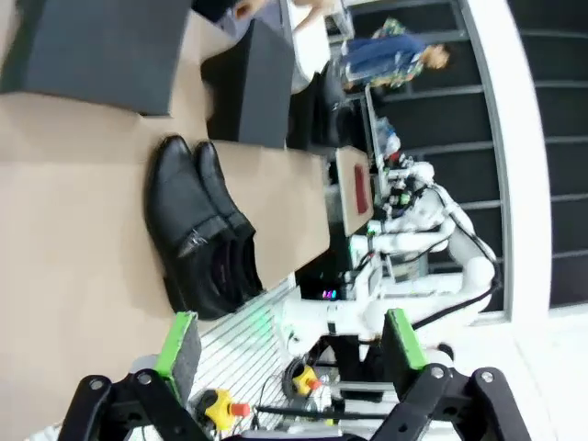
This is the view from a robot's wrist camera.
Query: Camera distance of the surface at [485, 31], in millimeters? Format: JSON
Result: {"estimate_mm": 3785}
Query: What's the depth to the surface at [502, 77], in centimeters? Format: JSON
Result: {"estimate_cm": 379.2}
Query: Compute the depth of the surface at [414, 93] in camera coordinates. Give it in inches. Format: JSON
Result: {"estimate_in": 173.1}
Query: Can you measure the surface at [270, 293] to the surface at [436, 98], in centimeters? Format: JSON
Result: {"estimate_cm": 440.1}
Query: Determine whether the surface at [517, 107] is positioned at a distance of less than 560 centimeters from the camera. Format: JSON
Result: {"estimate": true}
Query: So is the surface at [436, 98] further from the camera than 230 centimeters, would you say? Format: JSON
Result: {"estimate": true}
